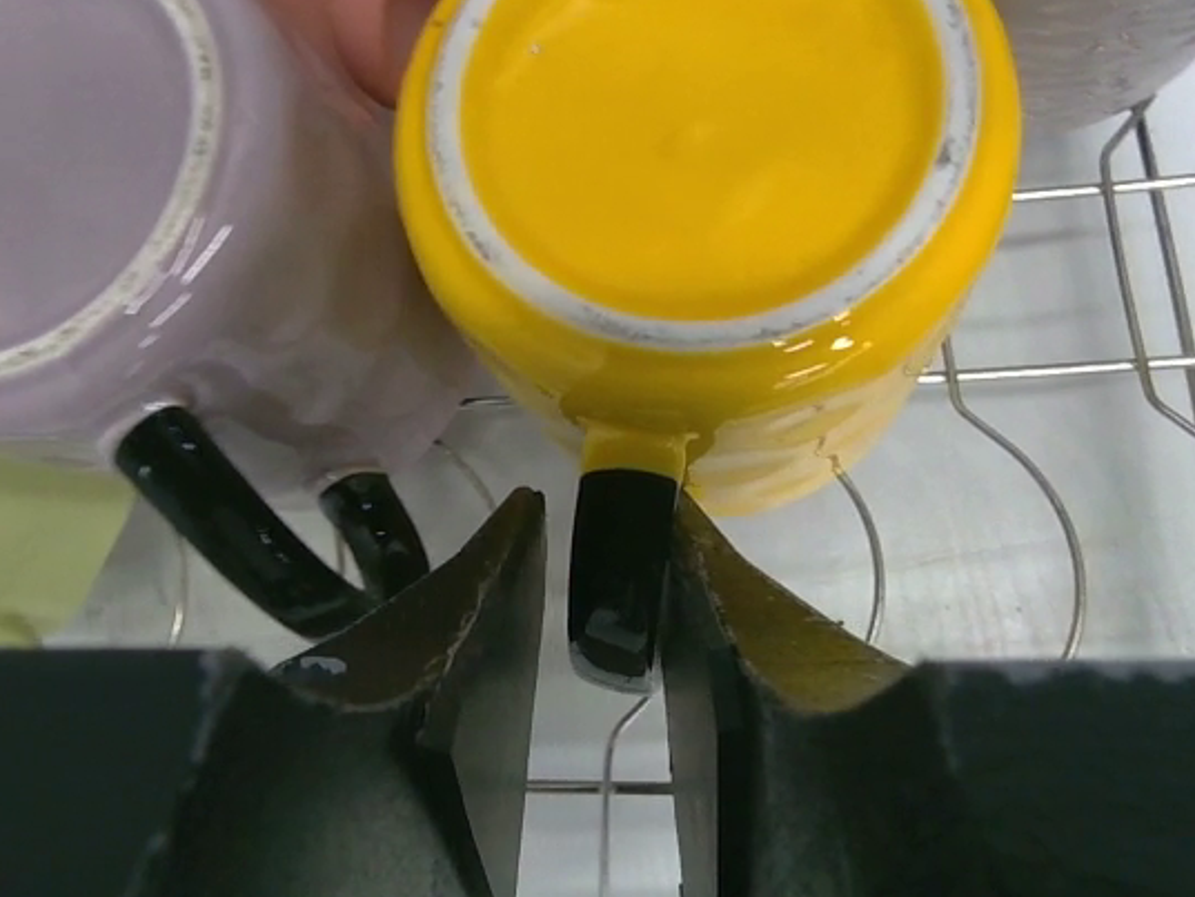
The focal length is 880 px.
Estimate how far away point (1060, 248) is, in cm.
23.0
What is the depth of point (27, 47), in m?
0.119
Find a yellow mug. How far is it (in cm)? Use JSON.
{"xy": [708, 119], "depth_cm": 11.4}
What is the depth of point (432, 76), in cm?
11.7
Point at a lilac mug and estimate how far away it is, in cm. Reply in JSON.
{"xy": [154, 279], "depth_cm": 11.0}
